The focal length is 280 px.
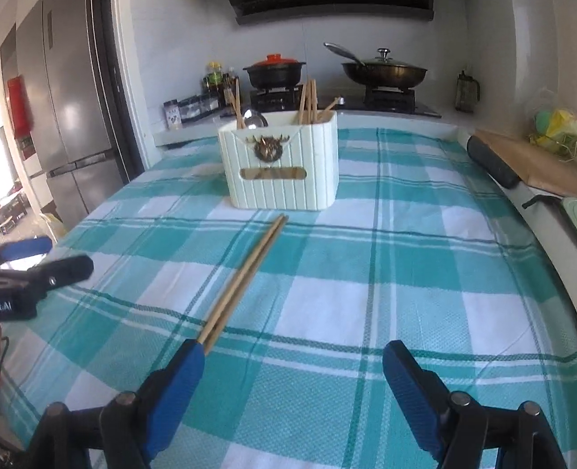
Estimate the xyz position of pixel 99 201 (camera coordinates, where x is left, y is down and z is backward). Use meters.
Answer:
(0.930, -0.190, -1.118)

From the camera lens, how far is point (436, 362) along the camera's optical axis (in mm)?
178

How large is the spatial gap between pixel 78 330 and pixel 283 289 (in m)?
0.249

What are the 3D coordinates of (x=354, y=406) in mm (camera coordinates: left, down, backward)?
(-47, 120, -161)

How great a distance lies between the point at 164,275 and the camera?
0.304 m

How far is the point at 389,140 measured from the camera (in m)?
0.672

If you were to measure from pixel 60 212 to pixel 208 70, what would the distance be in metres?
1.250

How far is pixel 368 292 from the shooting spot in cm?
25.1

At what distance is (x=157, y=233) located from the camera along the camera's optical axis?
389mm

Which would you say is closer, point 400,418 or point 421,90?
point 400,418

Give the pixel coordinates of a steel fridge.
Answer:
(69, 123)

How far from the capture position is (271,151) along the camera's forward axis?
13.80 inches

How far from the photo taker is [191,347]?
10.1 cm

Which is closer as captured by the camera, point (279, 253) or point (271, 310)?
point (271, 310)

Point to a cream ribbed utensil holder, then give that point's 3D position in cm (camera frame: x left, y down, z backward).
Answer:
(281, 165), at (0.9, -9.3, -36.1)

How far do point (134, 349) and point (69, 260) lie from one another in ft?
0.397

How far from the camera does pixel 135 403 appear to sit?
0.205ft

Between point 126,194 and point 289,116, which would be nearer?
point 289,116

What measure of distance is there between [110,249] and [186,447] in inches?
13.52
